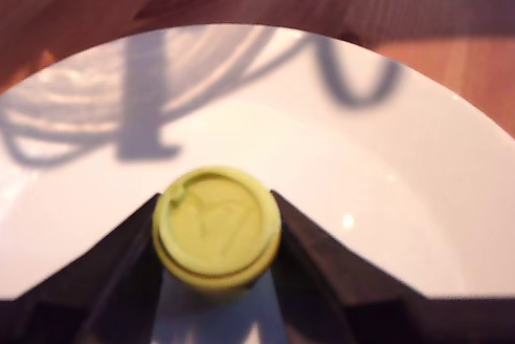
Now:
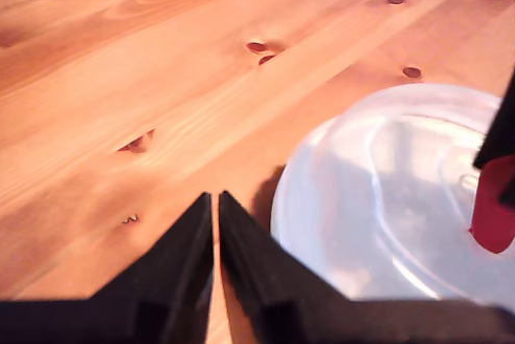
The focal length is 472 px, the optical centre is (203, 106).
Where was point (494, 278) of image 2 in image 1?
hidden
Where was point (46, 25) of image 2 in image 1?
out of view
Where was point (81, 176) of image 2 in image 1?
out of view
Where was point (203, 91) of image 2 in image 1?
out of view
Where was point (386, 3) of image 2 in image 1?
out of view
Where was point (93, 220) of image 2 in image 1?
out of view
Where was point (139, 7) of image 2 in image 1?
out of view
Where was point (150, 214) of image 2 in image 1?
out of view
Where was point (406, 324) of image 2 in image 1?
on the gripper
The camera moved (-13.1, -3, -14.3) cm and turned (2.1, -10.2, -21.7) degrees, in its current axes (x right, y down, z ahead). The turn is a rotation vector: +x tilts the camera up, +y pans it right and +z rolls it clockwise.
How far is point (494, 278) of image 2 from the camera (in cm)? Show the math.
Same point in image 1: hidden, so can't triangulate
Estimated depth ≈ 27.1 cm
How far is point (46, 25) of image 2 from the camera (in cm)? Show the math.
Same point in image 1: out of view, so can't triangulate
Estimated depth ≈ 41.1 cm
